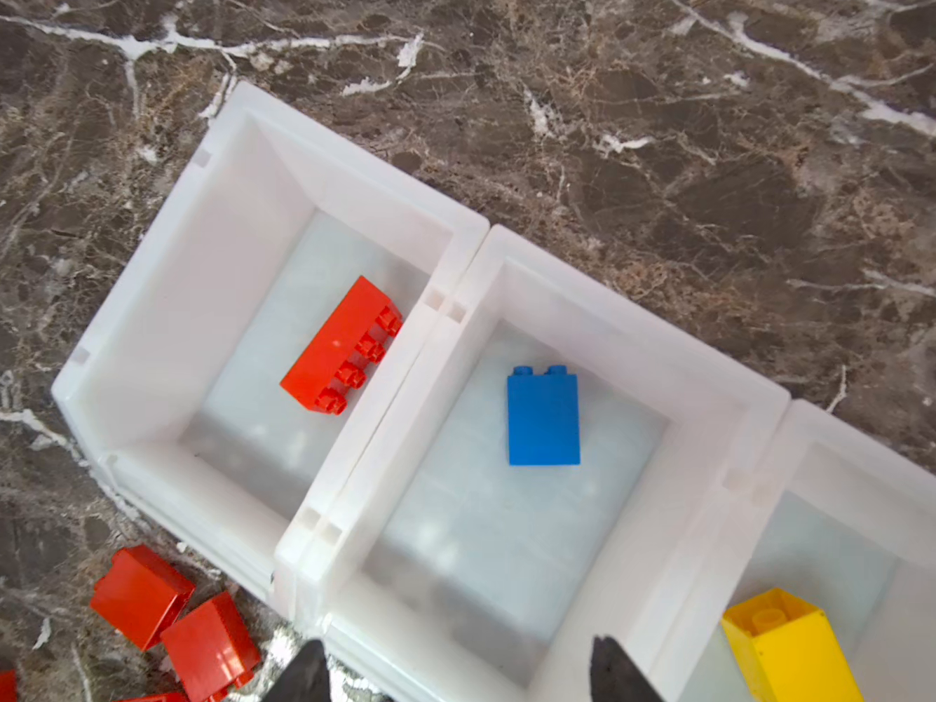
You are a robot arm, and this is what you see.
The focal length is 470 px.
**Question:** If the yellow lego at 780,633 and the blue brick at 541,420 exchange spots in this image, where does the yellow lego at 780,633 sit relative to the blue brick at 541,420, right or left?
A) left
B) right
**Answer:** A

**Question:** Would a block dropped immediately to the image-left of the blue brick at 541,420 crowd the space between the blue brick at 541,420 and the yellow lego at 780,633?
A) yes
B) no
**Answer:** B

